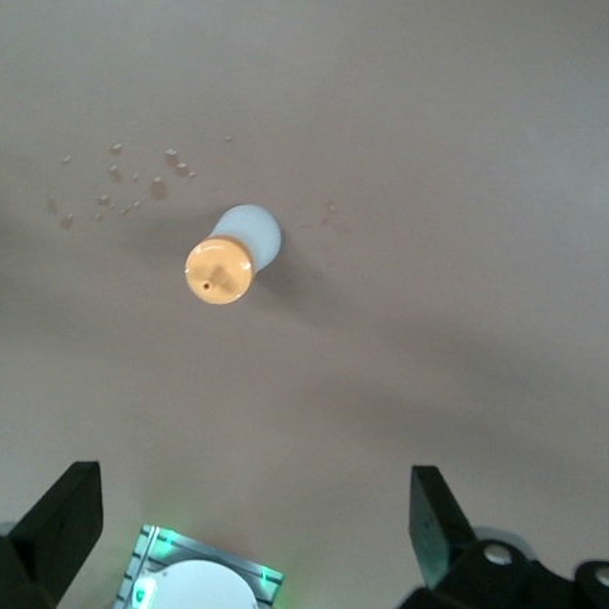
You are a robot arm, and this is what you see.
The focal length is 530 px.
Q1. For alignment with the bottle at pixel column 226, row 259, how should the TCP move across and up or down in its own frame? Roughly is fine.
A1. 4 centimeters left; 5 centimeters up

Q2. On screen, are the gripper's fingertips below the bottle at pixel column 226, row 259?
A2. yes

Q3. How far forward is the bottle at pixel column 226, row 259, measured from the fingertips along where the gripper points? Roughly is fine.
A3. roughly 25 centimeters

